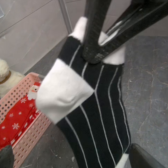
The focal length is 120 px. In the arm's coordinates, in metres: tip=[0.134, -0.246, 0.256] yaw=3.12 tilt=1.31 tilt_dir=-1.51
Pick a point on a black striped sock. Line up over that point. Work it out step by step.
Black striped sock: pixel (100, 103)
Spot straight below the gripper: (80, 164)
Gap right in the image ~ 0.031 m
Gap up in the image ~ 0.039 m
Image right, in the arm's axes = (cos(yaw), sin(yaw)) = (cos(3.12), sin(3.12)) = (-1.000, 0.022)
Image up, in the arm's axes = (-sin(yaw), cos(yaw)) = (-0.022, -1.000)
Move = gap right * image right + gap up * image up = 0.031 * (-1.000, 0.022) + 0.039 * (-0.022, -1.000) = (-0.032, -0.038) m
Target = tip + move = (0.134, -0.246) + (-0.032, -0.038) = (0.102, -0.284) m
Length of the move = sqrt((-0.032)**2 + (-0.038)**2) = 0.050 m
Lined up to begin with (within 0.02 m)? 0.050 >= 0.02, so no
